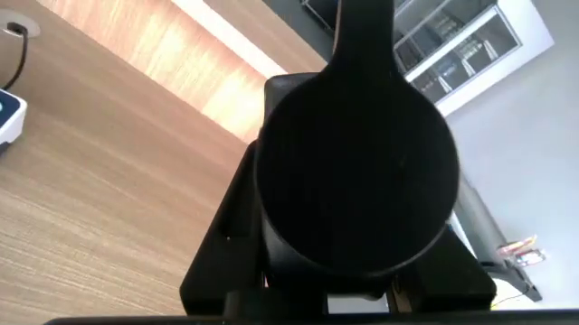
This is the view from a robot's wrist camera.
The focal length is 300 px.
Input: Identify the one closer to the camera: the spot at column 94, row 126 or the spot at column 167, row 151.
Output: The spot at column 94, row 126.
Input: Give me the range from the camera to the spot at column 122, row 88. No need to be exact.
Output: 50 centimeters.
Input: The spot at column 16, row 22 is how far from the camera? No need to be exact.
Output: 43 centimeters.
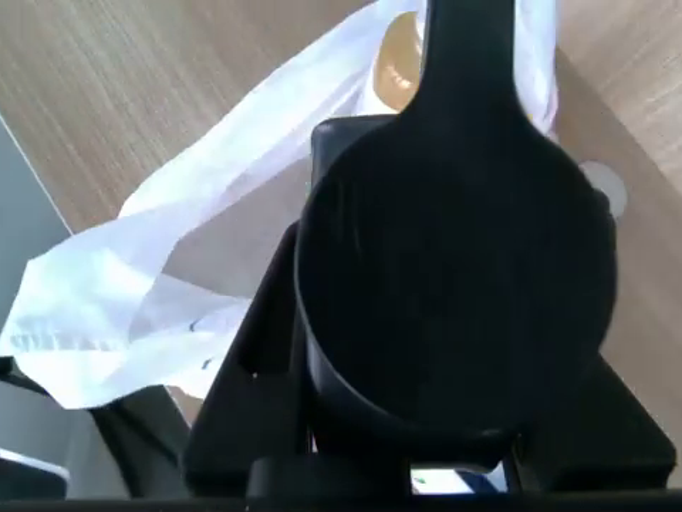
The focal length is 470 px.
Input: Identify the one closer to the camera: the spot at column 219, row 189 or the spot at column 198, row 132.
Output: The spot at column 219, row 189.
Input: Give me the range from the camera to the spot at column 228, row 152. No need to be exact.
Output: 27 centimeters.
Input: The spot at column 229, row 155 is how far from the camera? No need to be exact.
Output: 27 centimeters.
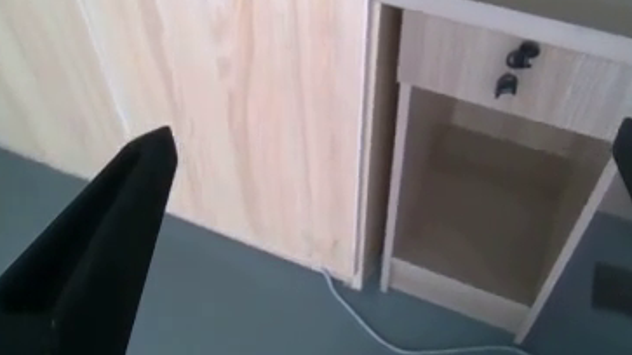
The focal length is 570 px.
Input: Identify the one closer to the camera: the spot at column 187, row 23 or the spot at column 578, row 317.
Output: The spot at column 187, row 23.
Input: Give me the range from the camera to the spot at column 430, row 96. No need to be exact.
Output: 80 centimeters.
Input: The spot at column 396, row 352 is how far from the camera? No need to be exact.
Output: 97 centimeters.
